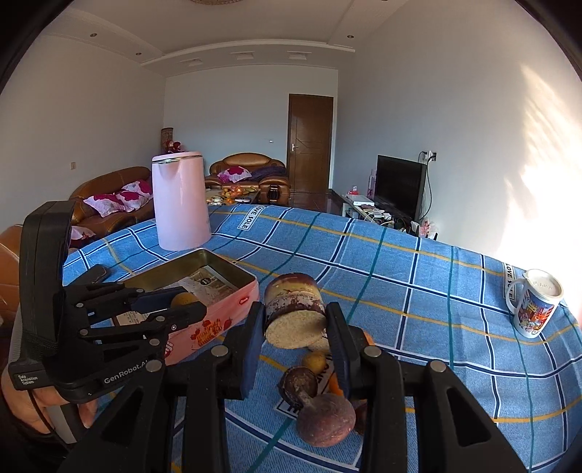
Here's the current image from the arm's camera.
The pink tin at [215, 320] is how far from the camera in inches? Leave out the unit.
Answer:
9.6
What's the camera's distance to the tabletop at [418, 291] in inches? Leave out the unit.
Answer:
13.5
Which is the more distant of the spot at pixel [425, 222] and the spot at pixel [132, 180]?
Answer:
spot at pixel [132, 180]
